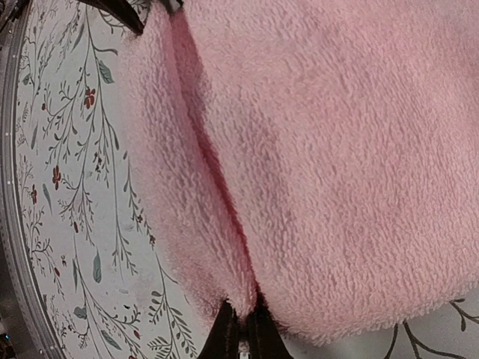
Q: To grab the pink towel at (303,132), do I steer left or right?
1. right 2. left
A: 1
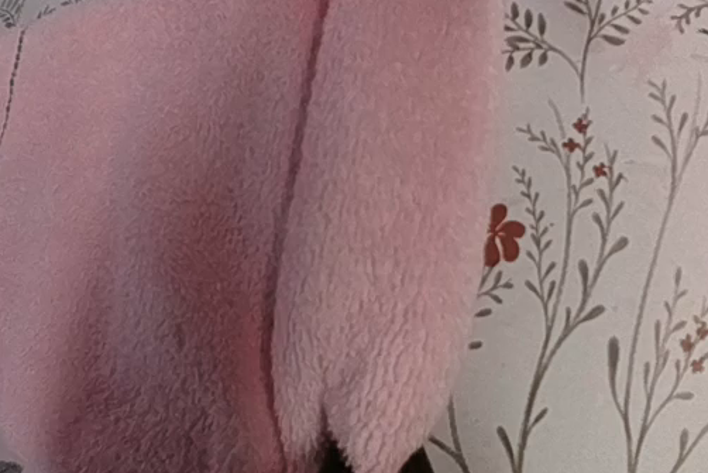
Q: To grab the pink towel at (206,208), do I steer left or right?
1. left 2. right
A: 1
